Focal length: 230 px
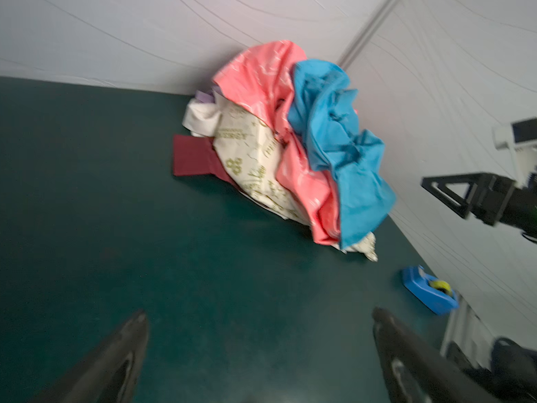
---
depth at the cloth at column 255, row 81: 40.7 cm
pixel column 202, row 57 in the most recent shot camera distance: 46.5 cm
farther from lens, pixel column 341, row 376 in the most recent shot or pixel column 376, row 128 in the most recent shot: Pixel column 376, row 128 in the most recent shot
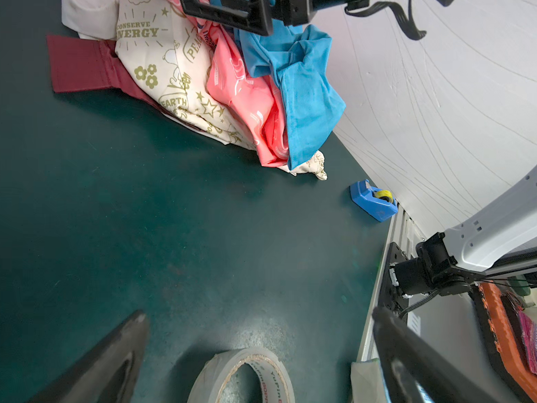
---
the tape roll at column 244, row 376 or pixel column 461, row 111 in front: The tape roll at column 244, row 376
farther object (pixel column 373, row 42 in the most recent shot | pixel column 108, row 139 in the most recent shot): Pixel column 373, row 42 in the most recent shot
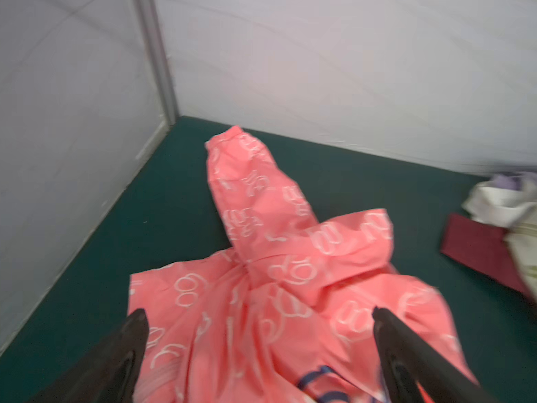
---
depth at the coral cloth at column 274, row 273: 23.9 cm
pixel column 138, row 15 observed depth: 34.4 cm
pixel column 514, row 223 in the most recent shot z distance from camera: 37.5 cm
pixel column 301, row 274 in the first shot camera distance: 42.3 cm
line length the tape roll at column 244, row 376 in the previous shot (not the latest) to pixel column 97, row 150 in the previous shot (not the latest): 29.0 cm
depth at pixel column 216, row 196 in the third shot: 36.9 cm
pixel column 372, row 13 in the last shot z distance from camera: 31.8 cm
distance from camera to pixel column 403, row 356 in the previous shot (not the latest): 8.0 cm
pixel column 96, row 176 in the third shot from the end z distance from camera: 31.1 cm
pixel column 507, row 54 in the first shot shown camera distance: 52.8 cm
